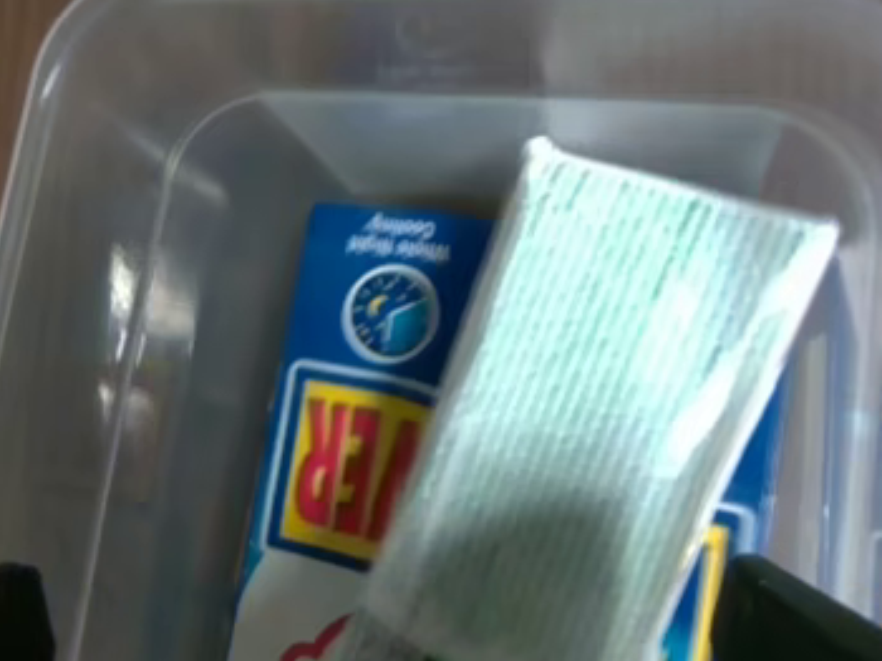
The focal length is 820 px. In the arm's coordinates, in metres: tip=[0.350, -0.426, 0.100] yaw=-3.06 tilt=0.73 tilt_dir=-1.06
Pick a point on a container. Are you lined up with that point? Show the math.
Container: at (230, 129)
Spot straight below the gripper: (443, 568)
Error right in the image ≈ -0.044 m
Error up in the image ≈ 0.084 m
Image right, in the arm's axes = (cos(yaw), sin(yaw)) = (cos(-3.06), sin(-3.06)) = (-0.997, -0.082)
Image up, in the arm's axes = (-sin(yaw), cos(yaw)) = (0.082, -0.997)
Move = error right × image right + error up × image up = -0.044 × (-0.997, -0.082) + 0.084 × (0.082, -0.997) = (0.051, -0.080) m
New position = tip + move = (0.350, -0.426) + (0.051, -0.080) = (0.401, -0.506) m
Length of the move = √(0.051² + (-0.080)²) = 0.095 m
Lined up (within 0.02 m)? 0.095 ≥ 0.02, so no
